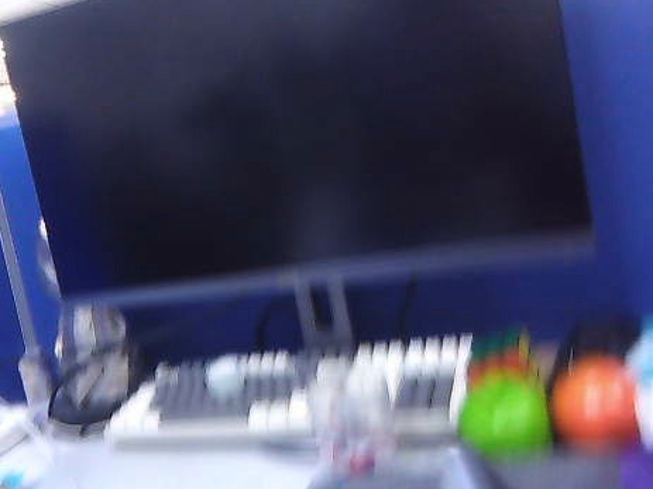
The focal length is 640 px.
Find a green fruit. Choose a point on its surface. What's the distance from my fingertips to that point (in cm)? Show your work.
Where the fingertips would meet: at (218, 454), depth ≈ 9.6 cm
Green fruit: at (504, 419), depth ≈ 56.5 cm
Forward = object depth - fingertip depth = 56.5 - 9.6 = 46.9 cm
Right of the fingertips ≈ 20.7 cm
Down from the fingertips ≈ 15.1 cm
Total distance = √(forward² + right² + down²) = √(46.9² + 20.7² + 15.1²) = 53.4 cm
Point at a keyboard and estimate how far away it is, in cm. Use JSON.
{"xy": [172, 410], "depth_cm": 79.8}
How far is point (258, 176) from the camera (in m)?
0.713
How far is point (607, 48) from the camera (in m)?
0.695
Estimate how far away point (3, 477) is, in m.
0.732
